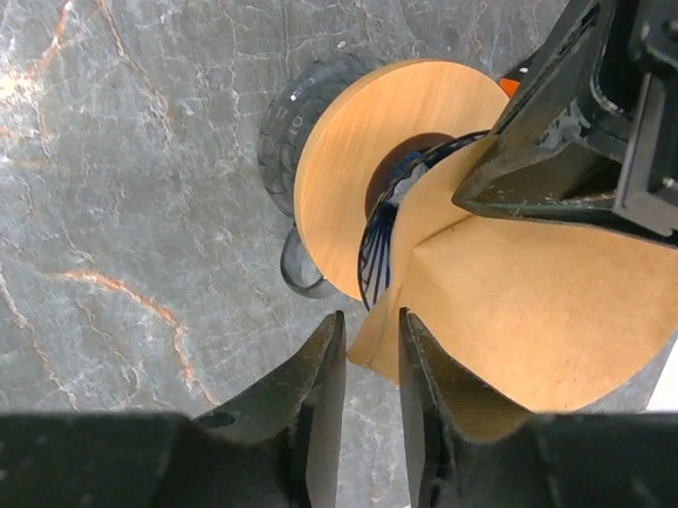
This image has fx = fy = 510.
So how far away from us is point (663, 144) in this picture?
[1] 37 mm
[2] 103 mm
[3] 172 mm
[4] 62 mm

4

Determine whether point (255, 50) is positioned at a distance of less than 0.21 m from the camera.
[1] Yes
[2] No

2

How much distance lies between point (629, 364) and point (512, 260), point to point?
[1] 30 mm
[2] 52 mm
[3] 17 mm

2

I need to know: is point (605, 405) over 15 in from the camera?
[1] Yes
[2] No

1

